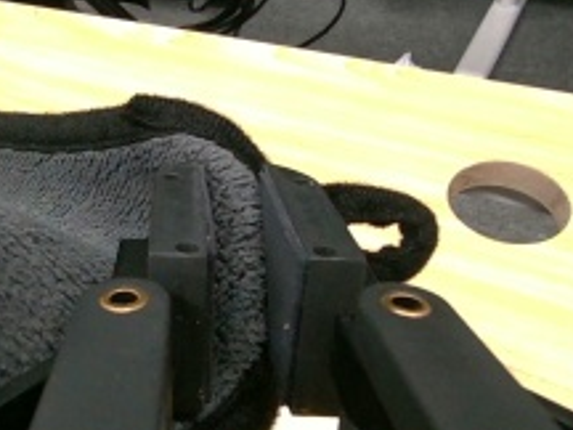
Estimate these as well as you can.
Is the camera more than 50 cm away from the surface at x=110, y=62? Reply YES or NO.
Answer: NO
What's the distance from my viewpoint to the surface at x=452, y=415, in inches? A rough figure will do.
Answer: 2 in
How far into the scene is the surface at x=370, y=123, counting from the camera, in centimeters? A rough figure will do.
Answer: 32 cm
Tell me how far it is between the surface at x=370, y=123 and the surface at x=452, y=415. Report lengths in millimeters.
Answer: 270 mm
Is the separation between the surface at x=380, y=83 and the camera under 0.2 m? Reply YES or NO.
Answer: NO
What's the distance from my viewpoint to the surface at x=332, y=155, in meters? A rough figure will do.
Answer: 0.30 m
